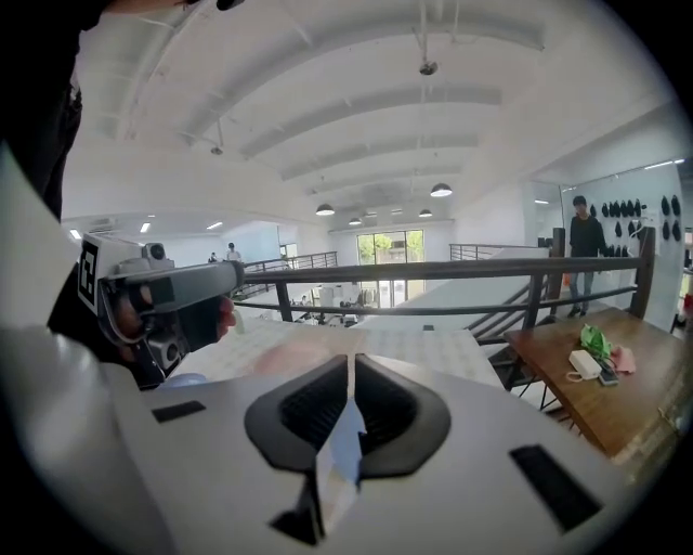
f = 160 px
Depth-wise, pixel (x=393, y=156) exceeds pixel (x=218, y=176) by 1.04 m.
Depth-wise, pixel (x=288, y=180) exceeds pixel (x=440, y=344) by 4.00 m.
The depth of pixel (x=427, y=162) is 3.99 m.
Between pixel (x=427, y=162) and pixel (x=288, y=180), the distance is 4.23 m.
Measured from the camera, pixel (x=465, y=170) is 3.95 m away.
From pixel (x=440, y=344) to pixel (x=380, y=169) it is 5.47 m.
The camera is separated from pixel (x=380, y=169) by 4.59 m.
